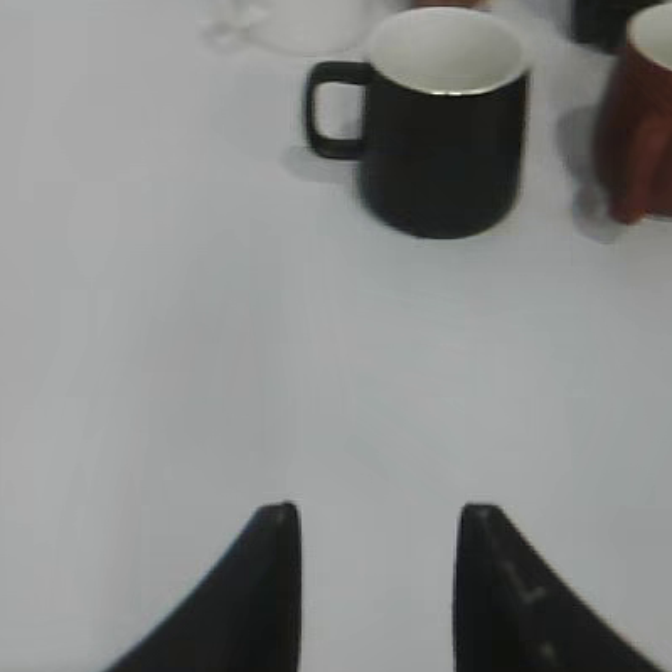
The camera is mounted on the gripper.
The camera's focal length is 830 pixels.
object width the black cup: 0.113 meters
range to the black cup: 0.386 meters
